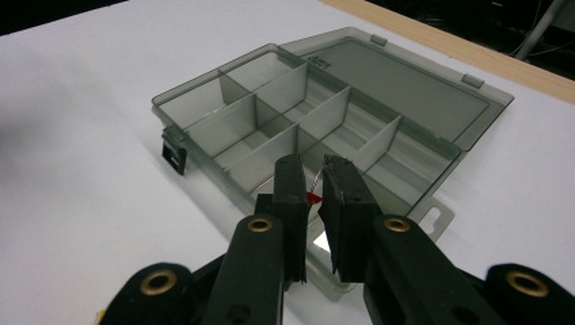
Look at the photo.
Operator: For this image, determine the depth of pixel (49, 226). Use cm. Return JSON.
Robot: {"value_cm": 20.6}
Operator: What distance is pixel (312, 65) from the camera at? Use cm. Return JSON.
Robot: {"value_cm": 26.3}
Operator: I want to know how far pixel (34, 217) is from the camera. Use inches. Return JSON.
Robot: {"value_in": 8.3}
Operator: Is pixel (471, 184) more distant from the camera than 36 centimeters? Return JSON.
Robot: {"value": false}
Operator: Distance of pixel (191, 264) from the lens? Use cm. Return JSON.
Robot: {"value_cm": 19.0}
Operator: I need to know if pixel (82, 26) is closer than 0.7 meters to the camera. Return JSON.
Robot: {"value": true}
